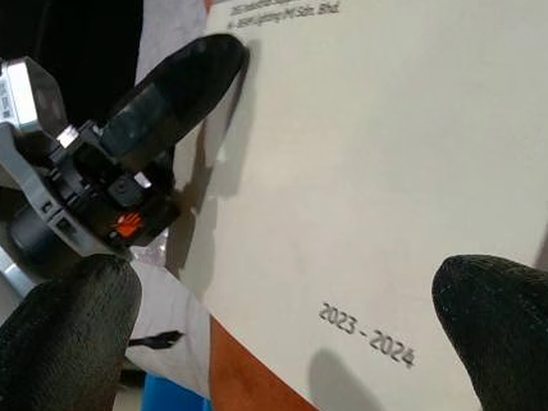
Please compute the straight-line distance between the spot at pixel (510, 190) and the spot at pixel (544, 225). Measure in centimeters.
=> 1.2 cm
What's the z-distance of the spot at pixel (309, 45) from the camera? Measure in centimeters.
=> Roughly 20.8 cm.
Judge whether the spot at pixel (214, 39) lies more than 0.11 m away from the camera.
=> Yes.
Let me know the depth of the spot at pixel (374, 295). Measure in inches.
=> Approximately 6.3 in.
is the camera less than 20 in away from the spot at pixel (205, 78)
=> Yes.
